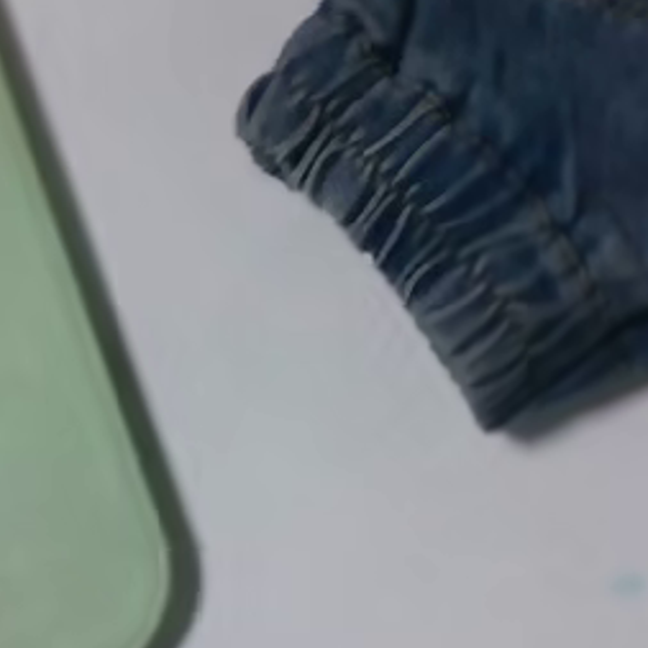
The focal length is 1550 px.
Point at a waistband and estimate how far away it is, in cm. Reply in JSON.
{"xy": [457, 226], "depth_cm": 37.9}
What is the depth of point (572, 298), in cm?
38.2
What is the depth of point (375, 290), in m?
0.444
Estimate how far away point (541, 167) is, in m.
0.379
